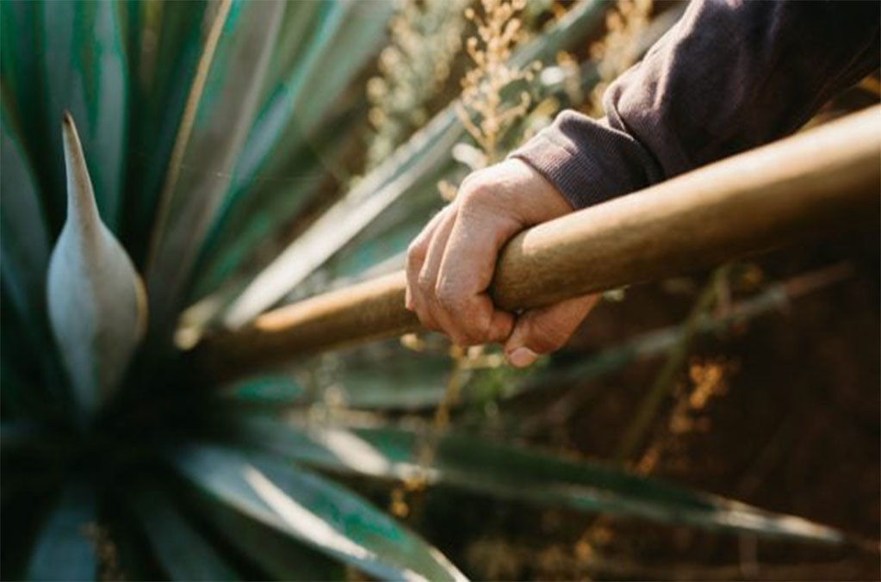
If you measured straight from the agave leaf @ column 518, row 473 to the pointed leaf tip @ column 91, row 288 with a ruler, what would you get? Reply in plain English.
Around 0.47 metres.
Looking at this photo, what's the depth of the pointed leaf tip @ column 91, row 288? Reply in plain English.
Around 1.30 metres.
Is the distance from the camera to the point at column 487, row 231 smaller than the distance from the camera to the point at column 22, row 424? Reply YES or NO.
YES
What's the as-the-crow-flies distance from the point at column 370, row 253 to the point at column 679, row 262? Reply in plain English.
It's about 0.69 metres.
